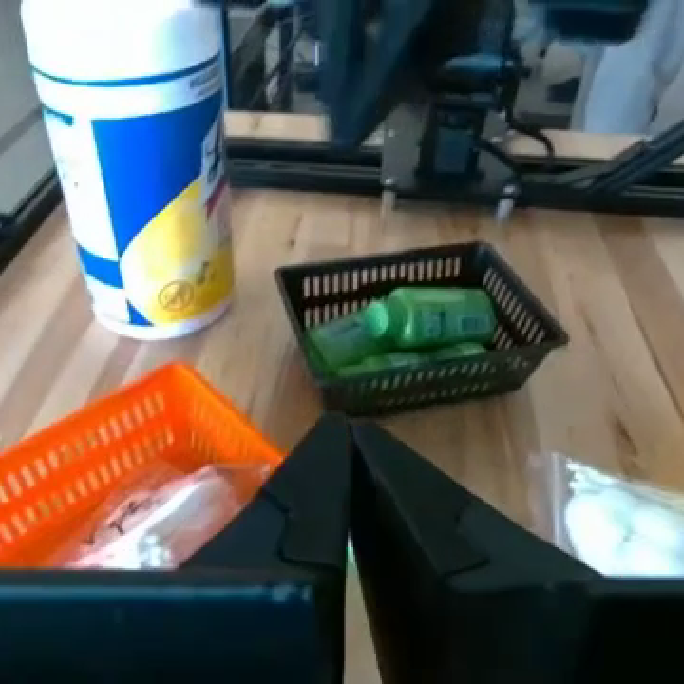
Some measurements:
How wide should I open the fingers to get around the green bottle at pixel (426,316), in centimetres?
About 3.6 centimetres.
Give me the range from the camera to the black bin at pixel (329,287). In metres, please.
0.422 metres from the camera.
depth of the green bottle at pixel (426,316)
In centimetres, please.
It's about 38.4 centimetres away.
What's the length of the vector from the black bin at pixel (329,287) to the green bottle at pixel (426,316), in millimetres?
~72 millimetres
